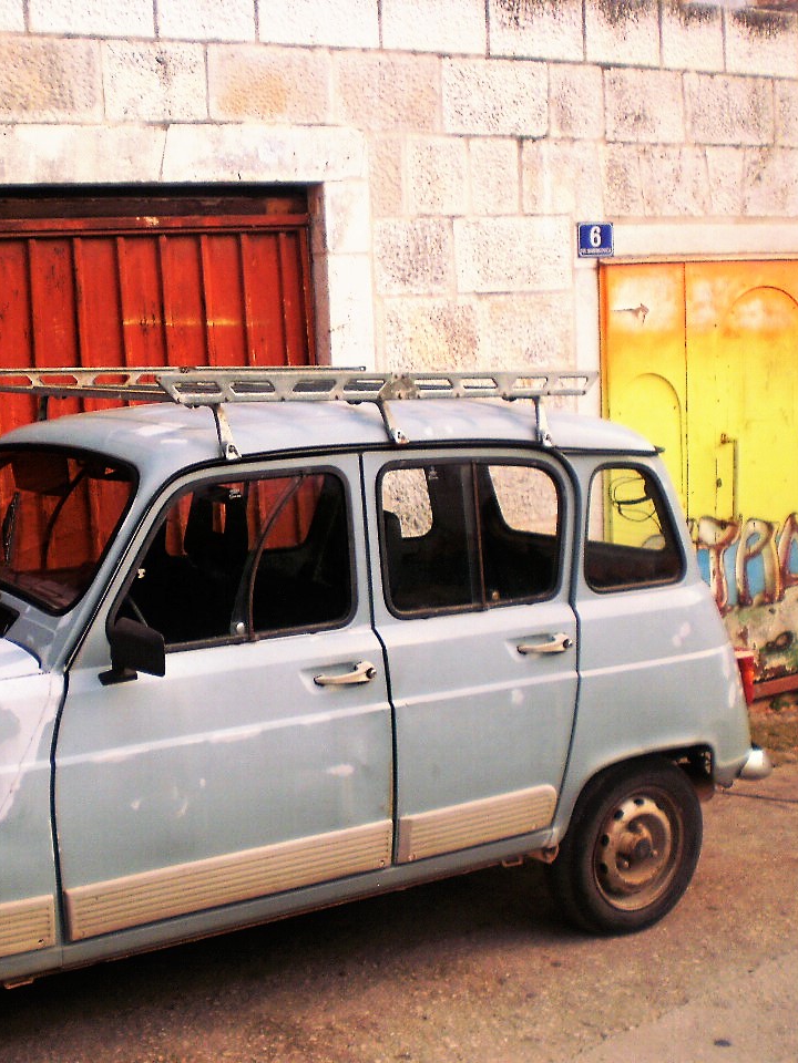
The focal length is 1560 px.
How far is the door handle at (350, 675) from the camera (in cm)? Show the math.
Edge pixels: (315, 684), (375, 667)
Physical size: about 15.4 cm
Size in pixels = sqrt((375 - 315)^2 + (684 - 667)^2) = 62 px
Distance from the camera = focal length * physical size / size in pixels = 1560 * 15.4 / 62 = 387.5 cm
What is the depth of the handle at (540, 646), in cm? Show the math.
Edge pixels: (516, 651), (572, 640)
Physical size: about 15.2 cm
Size in pixels = sqrt((572 - 516)^2 + (651 - 640)^2) = 57 px
Distance from the camera = focal length * physical size / size in pixels = 1560 * 15.2 / 57 = 416.0 cm
